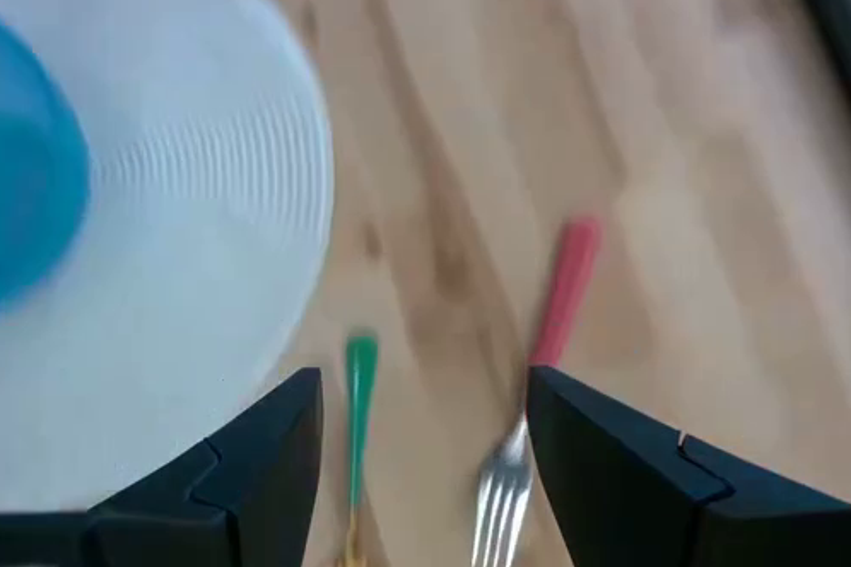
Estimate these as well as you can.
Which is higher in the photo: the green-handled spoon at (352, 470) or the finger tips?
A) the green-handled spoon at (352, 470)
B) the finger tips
B) the finger tips
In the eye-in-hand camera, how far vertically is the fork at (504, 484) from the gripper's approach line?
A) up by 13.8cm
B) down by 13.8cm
B) down by 13.8cm
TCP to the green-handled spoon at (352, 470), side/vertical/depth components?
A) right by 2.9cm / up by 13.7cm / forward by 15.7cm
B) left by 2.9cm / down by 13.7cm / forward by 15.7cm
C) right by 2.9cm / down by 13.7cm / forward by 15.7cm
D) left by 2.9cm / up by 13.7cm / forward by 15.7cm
B) left by 2.9cm / down by 13.7cm / forward by 15.7cm
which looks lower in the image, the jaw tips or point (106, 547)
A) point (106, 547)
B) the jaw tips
A) point (106, 547)
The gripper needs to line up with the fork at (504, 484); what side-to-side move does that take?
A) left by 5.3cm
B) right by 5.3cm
B) right by 5.3cm
